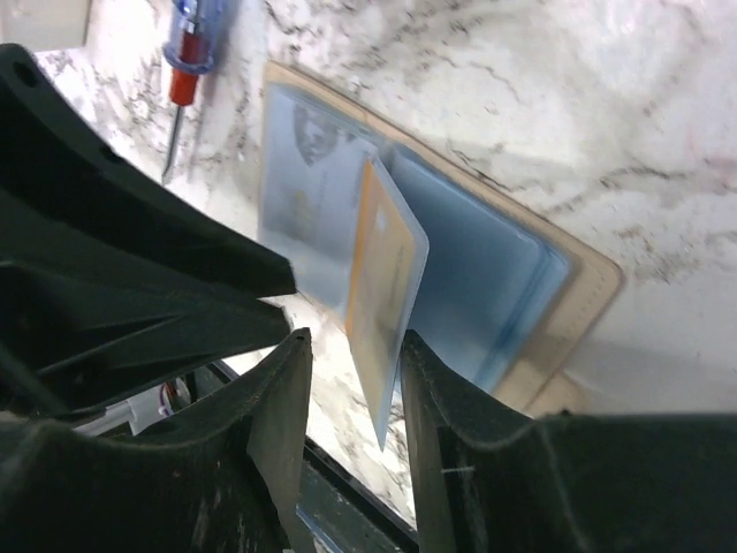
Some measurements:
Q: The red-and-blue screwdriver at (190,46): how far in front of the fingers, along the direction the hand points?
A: 14.5 centimetres
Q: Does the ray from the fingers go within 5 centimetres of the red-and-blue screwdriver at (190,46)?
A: no
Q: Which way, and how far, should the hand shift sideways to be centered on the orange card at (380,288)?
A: right 0.9 centimetres
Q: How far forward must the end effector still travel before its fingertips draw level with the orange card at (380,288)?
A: 1.6 centimetres
